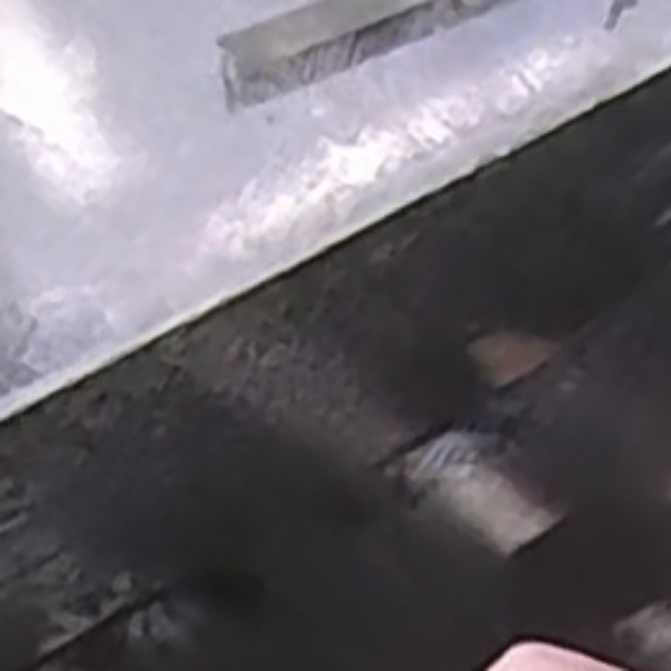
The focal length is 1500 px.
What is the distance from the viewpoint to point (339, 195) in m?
0.464

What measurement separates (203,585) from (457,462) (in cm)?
15.1

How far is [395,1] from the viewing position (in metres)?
0.501

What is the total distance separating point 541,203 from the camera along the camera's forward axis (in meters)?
0.523

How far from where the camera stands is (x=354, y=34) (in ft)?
1.644

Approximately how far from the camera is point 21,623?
52.4 cm

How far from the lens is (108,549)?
51.7cm

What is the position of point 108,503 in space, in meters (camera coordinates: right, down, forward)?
(-0.074, 0.054, 0.496)

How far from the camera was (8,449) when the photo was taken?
44.0 cm

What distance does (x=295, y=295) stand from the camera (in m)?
0.465

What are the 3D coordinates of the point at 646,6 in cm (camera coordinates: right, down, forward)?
(10.6, -11.2, 50.1)

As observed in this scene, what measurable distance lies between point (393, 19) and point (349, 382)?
0.125m

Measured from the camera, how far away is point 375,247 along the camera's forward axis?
0.468 meters

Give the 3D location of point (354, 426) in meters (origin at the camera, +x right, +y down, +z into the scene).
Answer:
(0.007, 0.032, 0.544)
